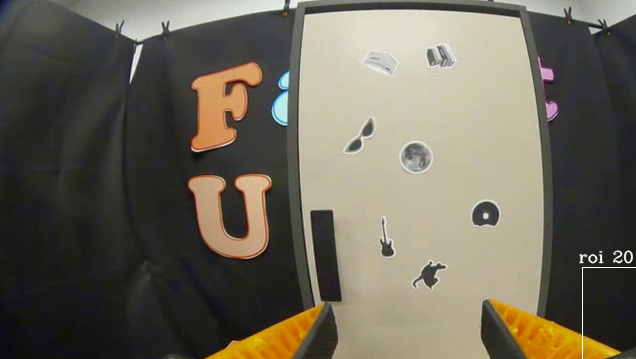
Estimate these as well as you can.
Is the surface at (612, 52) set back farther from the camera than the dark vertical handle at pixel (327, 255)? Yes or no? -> yes
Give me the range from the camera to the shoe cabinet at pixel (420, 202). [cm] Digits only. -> 39.4
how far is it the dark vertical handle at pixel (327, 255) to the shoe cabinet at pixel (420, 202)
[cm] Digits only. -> 14.6
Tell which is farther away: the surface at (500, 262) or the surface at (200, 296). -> surface at (200, 296)
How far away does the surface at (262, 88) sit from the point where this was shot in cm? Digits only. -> 99.4
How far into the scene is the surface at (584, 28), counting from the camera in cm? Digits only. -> 84.5
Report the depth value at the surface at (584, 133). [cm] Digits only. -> 88.0
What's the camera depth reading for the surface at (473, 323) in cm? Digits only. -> 38.0
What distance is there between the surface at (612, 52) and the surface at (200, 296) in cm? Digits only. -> 197.6
